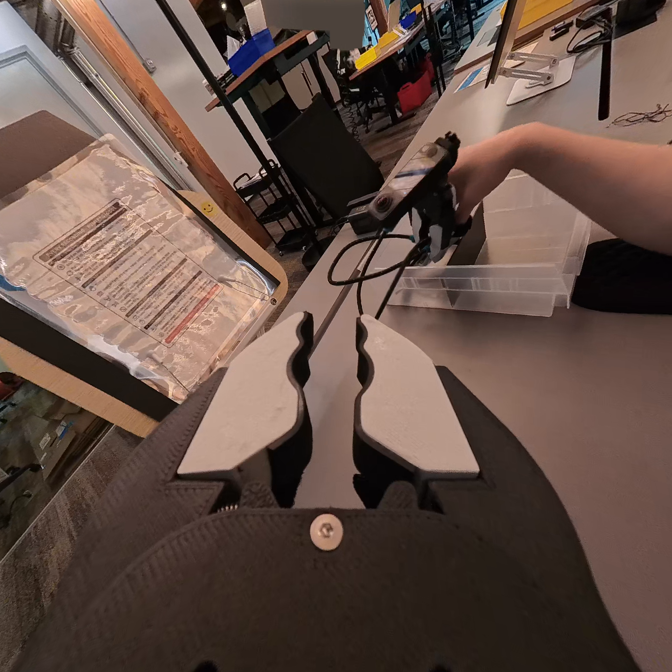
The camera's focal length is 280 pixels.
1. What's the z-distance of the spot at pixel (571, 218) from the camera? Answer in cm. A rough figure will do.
45
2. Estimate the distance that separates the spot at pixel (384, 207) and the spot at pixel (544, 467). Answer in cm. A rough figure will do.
34
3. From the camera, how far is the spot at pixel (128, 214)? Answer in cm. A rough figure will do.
39
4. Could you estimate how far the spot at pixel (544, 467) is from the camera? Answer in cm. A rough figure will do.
28
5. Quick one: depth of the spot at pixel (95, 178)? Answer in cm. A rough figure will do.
37
